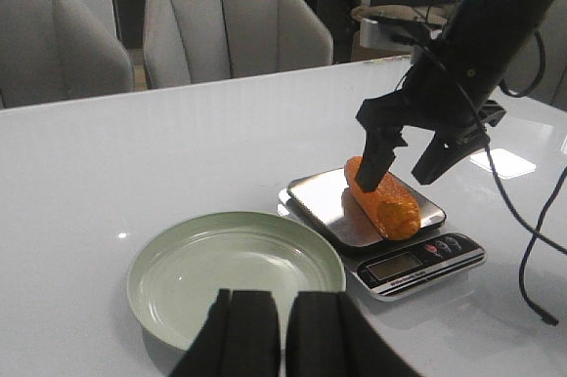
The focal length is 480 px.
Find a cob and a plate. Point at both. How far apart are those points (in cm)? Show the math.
Cob: at (391, 205), depth ≈ 46.3 cm
Plate: at (230, 249), depth ≈ 50.1 cm
Gap in the image plane ≈ 16.7 cm
Depth gap = 50.1 − 46.3 = 3.8 cm
Distance = √(gap in the image plane² + depth gap²) = √(16.7² + 3.8²) = 17.1 cm
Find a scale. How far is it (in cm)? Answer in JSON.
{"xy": [393, 269], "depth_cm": 46.4}
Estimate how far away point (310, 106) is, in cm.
86.4
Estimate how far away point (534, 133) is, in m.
0.804
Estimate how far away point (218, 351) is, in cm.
8.8
